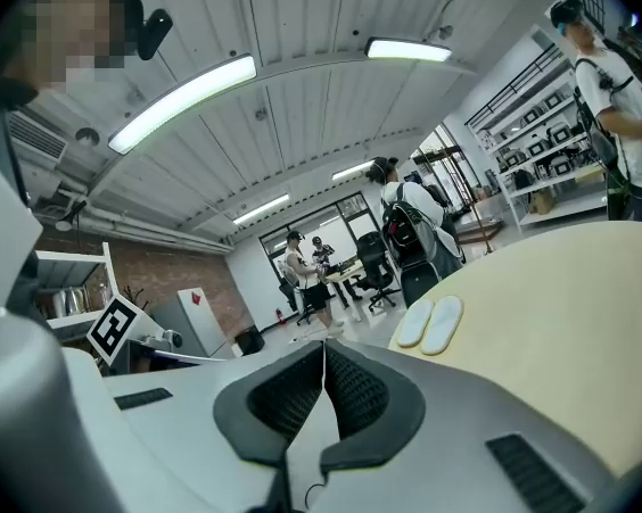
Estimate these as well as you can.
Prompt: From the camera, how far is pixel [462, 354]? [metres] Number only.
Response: 0.306

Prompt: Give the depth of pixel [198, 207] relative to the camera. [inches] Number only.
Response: 103.9

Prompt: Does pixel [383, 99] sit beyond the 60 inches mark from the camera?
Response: Yes.

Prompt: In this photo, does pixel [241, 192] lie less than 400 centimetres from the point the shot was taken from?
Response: Yes.

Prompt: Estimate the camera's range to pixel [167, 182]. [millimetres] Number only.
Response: 1709

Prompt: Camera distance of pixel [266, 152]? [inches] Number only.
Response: 90.5

